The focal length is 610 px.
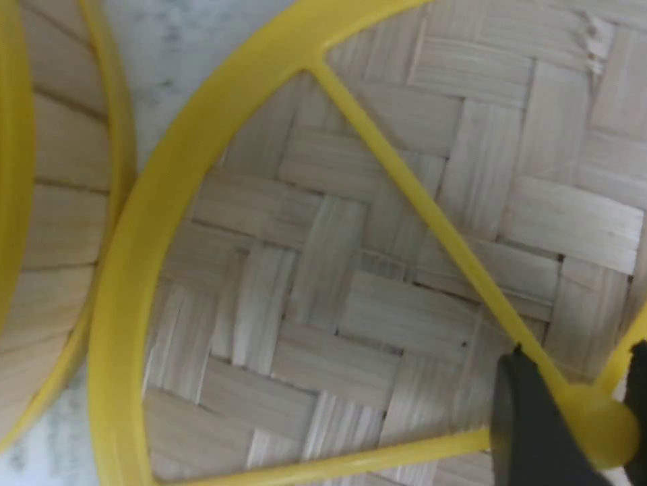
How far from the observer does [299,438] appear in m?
0.138

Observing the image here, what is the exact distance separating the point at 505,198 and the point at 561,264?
0.019 metres

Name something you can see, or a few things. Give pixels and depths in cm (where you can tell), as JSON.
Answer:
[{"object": "woven lid", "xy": [368, 283], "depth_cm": 13.9}, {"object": "yellow knob", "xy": [604, 425]}, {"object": "basket wall", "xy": [50, 223]}]

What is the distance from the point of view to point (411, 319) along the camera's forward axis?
137 mm

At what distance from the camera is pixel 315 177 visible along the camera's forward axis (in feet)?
0.468

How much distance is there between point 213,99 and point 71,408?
0.084 m

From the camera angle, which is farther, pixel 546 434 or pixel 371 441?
pixel 371 441

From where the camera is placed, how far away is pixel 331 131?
0.143m

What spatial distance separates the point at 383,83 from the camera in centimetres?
14.4

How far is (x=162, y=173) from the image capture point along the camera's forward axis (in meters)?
0.144

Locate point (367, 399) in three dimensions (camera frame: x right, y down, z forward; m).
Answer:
(0.010, 0.035, 0.137)

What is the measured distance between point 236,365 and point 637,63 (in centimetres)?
11.5

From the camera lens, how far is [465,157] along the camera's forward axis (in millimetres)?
141

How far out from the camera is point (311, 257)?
0.140 m

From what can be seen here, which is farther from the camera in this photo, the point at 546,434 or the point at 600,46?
the point at 600,46

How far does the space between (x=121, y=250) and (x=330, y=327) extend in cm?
5.2

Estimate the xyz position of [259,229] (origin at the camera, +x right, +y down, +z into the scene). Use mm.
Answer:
(-15, -3, 142)
